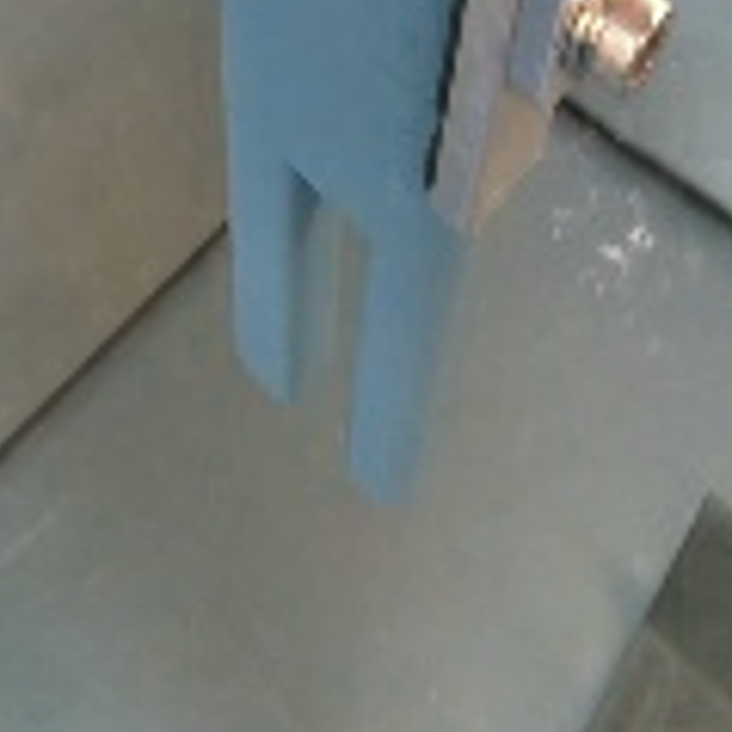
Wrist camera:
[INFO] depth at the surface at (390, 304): 18.5 centimeters
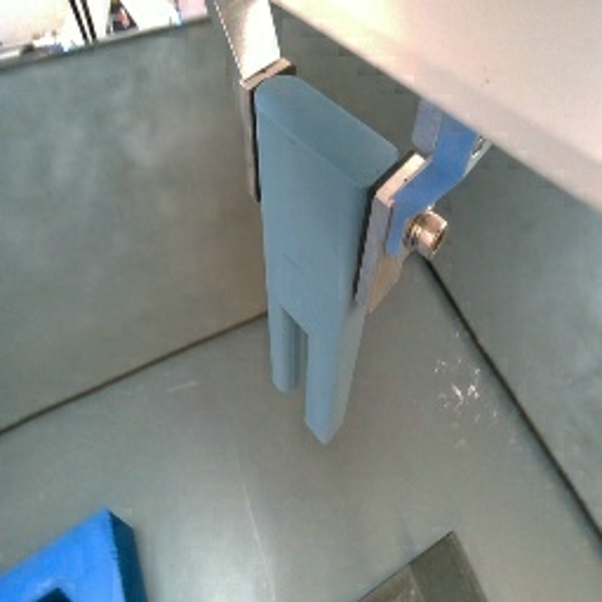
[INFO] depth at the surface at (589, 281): 31.4 centimeters
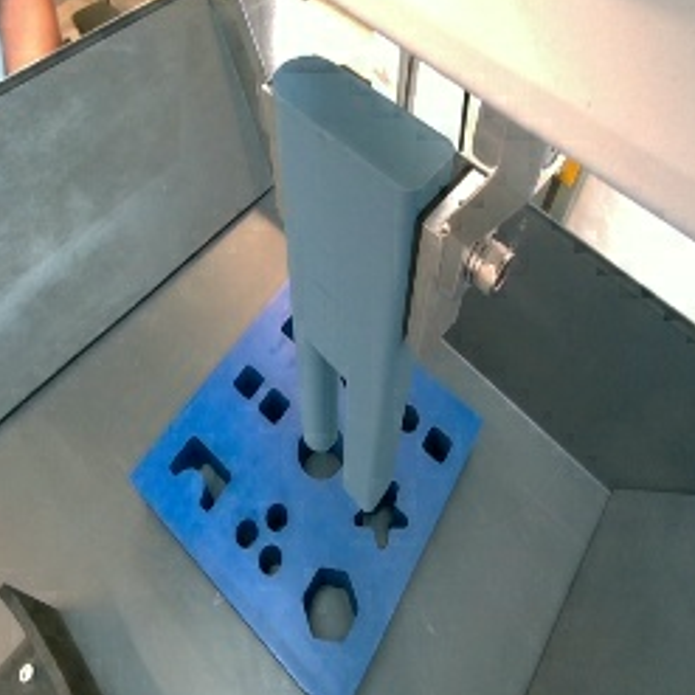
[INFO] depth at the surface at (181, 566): 39.6 centimeters
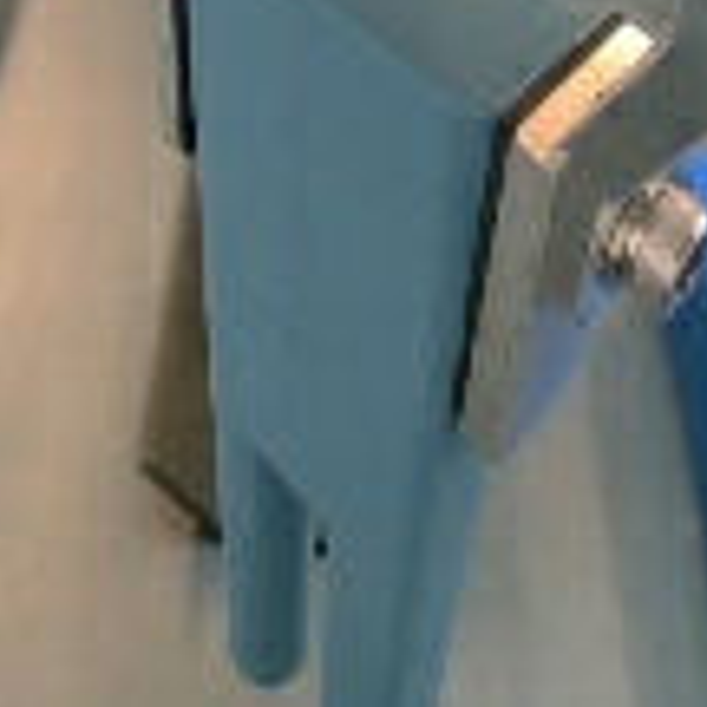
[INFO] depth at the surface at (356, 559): 16.4 centimeters
